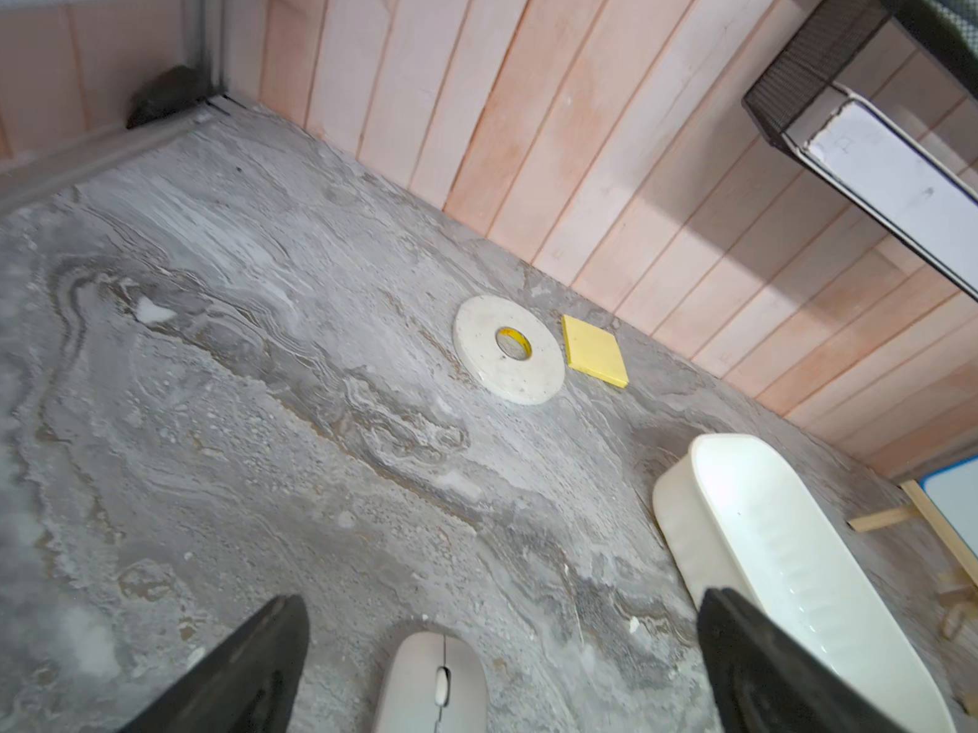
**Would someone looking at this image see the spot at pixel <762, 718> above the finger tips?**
No.

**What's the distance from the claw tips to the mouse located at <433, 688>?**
5.7 in.

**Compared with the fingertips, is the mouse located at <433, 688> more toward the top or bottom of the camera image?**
Bottom.

